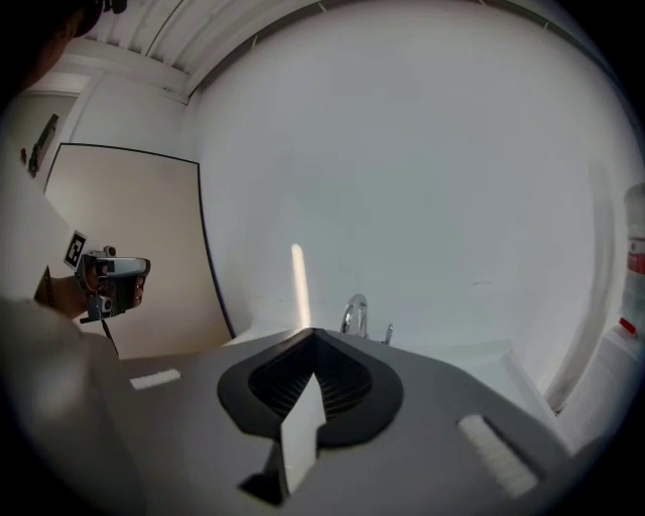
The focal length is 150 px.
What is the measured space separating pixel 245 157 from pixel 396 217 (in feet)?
2.347

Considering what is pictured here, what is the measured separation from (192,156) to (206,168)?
314mm

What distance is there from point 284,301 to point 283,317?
80mm

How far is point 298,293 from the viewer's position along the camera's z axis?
1.885 ft

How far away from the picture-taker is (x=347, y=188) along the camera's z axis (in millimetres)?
456

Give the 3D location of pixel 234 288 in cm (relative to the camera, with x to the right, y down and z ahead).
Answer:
(-45.7, 18.3, 74.1)

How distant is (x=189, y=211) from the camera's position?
2.403ft

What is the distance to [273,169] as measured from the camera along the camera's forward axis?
0.560 metres

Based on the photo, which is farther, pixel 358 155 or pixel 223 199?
pixel 223 199

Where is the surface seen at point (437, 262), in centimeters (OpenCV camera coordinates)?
(33.6, 2.3, 37.0)

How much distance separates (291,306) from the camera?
23.48 inches

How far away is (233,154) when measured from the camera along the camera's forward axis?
2.142 ft

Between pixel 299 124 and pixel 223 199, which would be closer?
pixel 299 124

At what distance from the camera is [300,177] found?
516 mm

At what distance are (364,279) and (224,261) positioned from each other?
722mm

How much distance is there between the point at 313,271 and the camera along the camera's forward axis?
0.537m

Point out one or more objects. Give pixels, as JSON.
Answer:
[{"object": "tap", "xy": [355, 314]}]

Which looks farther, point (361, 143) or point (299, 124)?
point (299, 124)
